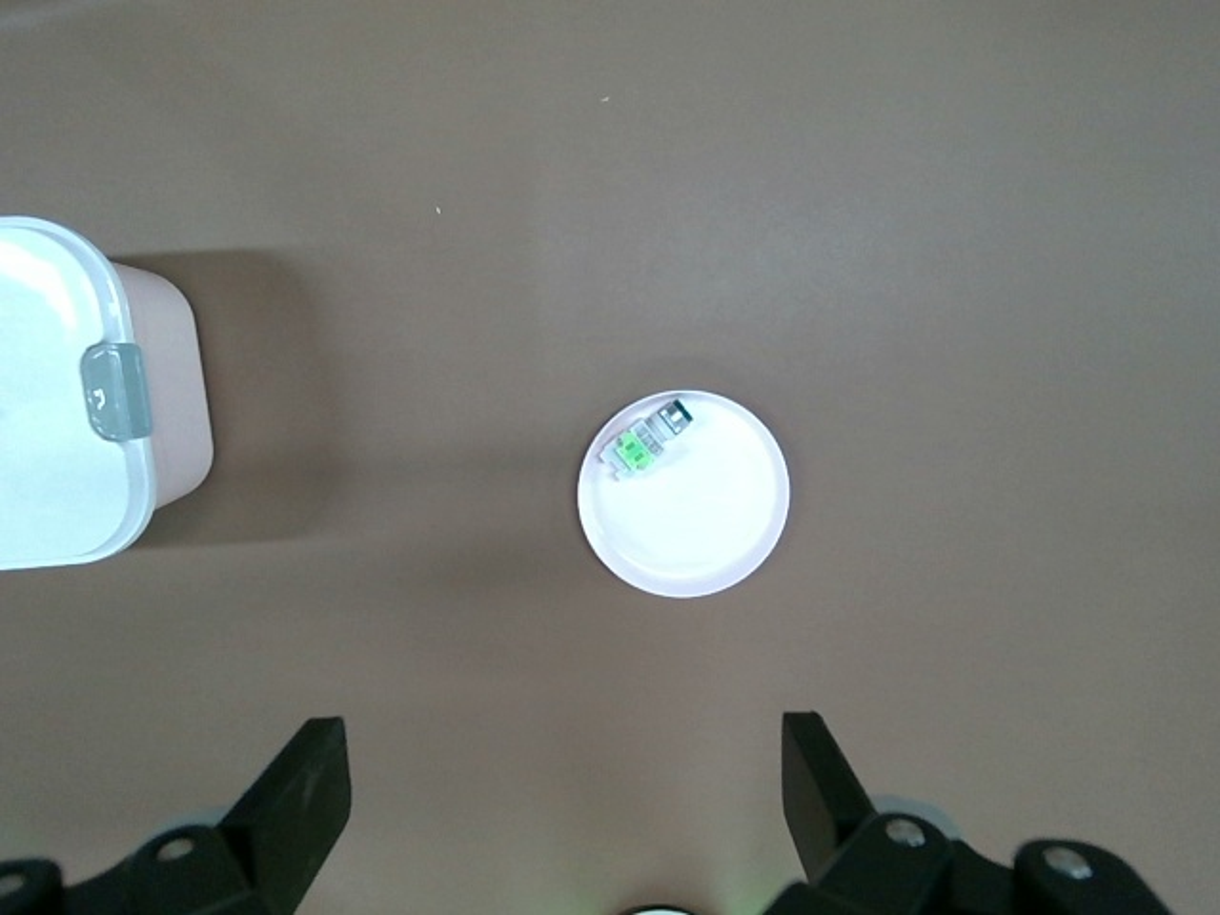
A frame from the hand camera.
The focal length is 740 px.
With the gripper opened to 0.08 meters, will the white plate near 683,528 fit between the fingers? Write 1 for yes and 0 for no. 0
